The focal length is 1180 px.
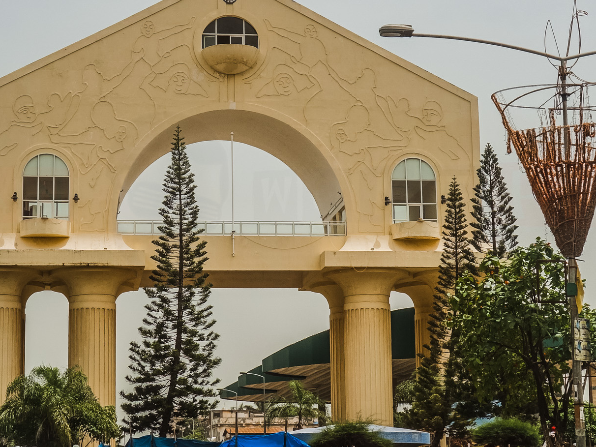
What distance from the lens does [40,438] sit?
3954cm

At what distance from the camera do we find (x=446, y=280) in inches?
1657

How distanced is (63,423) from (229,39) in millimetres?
14942

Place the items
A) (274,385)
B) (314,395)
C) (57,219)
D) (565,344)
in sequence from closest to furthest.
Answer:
(565,344), (57,219), (314,395), (274,385)

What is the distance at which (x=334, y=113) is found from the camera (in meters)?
43.4

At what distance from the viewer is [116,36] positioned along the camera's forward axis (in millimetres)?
42969

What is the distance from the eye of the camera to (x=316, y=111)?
43307 mm

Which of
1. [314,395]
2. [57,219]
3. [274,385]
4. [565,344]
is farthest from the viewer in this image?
[274,385]

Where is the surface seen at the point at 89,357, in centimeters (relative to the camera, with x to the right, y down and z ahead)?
(-743, 476, 4182)

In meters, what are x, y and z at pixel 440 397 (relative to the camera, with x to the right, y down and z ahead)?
(4.98, 6.08, 41.63)

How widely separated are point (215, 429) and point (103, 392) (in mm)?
9186

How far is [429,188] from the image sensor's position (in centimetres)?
4379

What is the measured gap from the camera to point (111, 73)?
140ft

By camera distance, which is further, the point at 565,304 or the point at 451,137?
the point at 451,137

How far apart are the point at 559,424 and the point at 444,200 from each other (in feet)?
71.5

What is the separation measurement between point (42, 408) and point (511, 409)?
16.3 m

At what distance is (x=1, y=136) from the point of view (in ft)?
138

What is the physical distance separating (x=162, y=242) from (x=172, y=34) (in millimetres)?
7732

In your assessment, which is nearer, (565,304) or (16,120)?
(565,304)

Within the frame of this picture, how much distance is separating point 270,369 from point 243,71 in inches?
1084

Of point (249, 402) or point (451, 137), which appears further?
point (249, 402)

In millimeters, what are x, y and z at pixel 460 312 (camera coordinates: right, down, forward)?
(3103, 1714, 22849)

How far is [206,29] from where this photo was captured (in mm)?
43199
